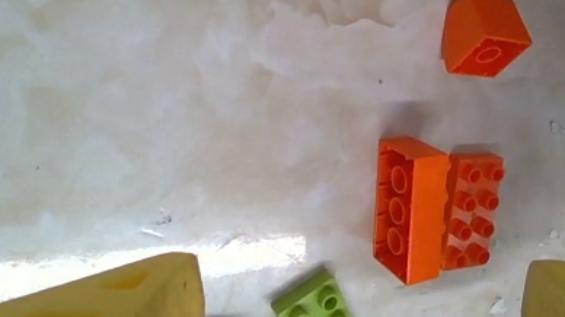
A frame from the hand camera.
the green brick at column 313, row 311 distance along gripper axis (cm): 13
the green brick at column 313, row 311 height off gripper centerline, wrist view (cm; count down as positive): 15
left or right the green brick at column 313, row 311: left
